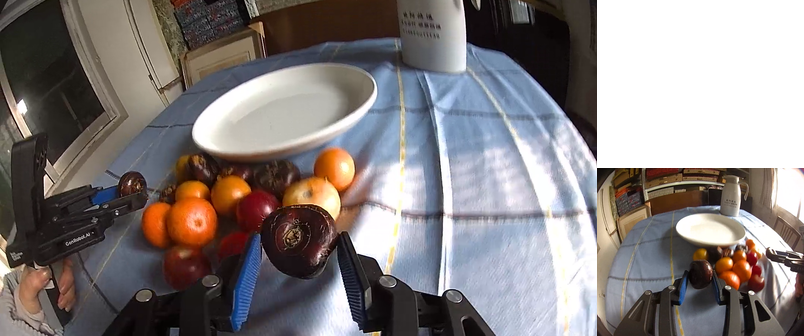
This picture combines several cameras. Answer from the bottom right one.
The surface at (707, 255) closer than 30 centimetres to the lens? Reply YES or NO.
YES.
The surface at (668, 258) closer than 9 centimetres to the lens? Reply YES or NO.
NO.
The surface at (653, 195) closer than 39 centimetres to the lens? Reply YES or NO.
NO.
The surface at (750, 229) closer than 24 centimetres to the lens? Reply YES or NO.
NO.
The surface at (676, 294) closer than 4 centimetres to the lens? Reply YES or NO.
NO.
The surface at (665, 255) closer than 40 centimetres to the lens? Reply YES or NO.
YES.
